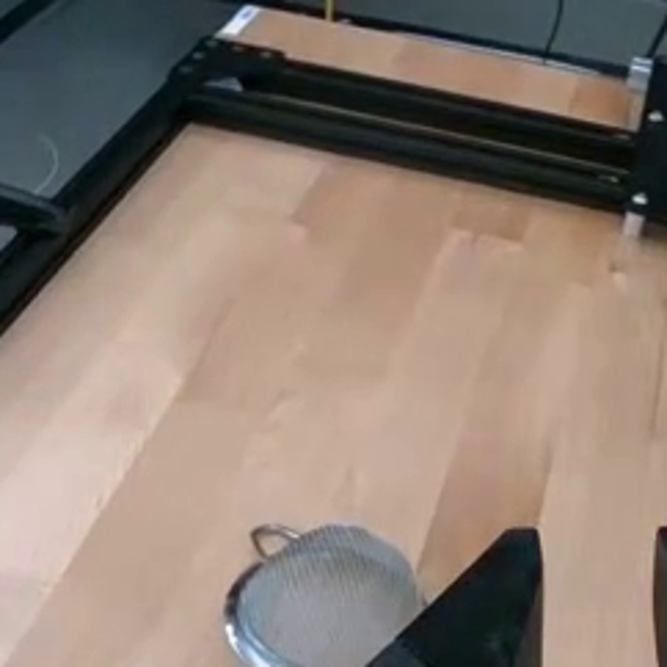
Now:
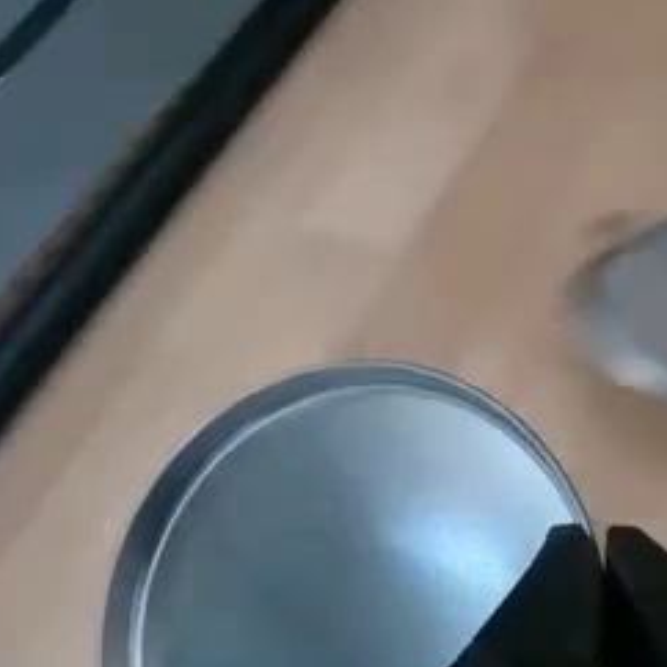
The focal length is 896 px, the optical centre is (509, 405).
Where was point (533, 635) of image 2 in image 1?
on the gripper
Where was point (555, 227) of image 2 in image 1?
[212, 539]
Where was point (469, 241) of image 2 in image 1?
[129, 558]
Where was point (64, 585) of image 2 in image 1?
out of view
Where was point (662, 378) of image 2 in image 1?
out of view
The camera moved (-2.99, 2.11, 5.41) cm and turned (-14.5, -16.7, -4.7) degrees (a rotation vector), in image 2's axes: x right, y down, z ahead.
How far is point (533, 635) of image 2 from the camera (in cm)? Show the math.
Same point in image 1: it moves with the camera, so can't triangulate
Depth by eye ≈ 7.6 cm
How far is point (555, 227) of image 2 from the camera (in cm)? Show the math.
Same point in image 1: (212, 539)
Lens distortion: small
Without the rotation = (212, 539) rotated by (14.5, 16.7, 4.7) degrees = (485, 296)
Parallax in x = 485 − 555 = -70 px
Pixels from centre = 485 − 509 = -24 px
Depth = (focal length × move right − pixels from centre × move ahead) / parallax = (896 × (-2.99) − (-24) × 5.41) / (-70) = (-2679.04 − (-129.84)) / (-70) = -2549.2 / (-70) = 36.4 cm
